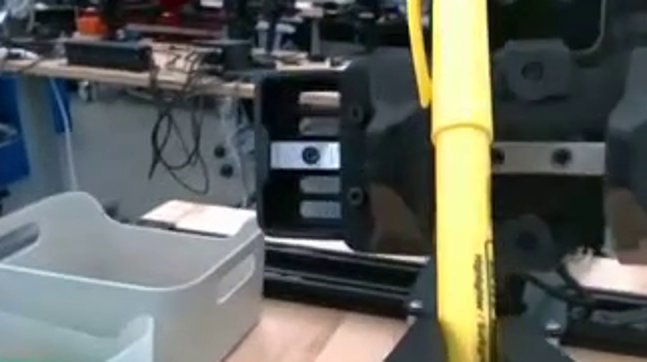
Operator: For this image, is the point at [383, 29] less than 500 cm away from the camera?
Robot: yep
Operator: For this image, is the point at [637, 307] less than 80 cm away from the camera?
Robot: yep
Operator: For this image, is the point at [209, 245] less than 100 cm away from the camera?
Robot: yep
Operator: For this image, is the point at [135, 65] less than 100 cm away from the camera?
Robot: nope
Operator: For this image, is the point at [343, 251] less than 35 cm away from the camera?
Robot: nope
Operator: For this image, is the point at [555, 307] less than 20 cm away from the camera?
Robot: nope
Operator: Tell me the distance between the camera and the point at [97, 179]. Answer in centimeters.
Robot: 314.6 cm
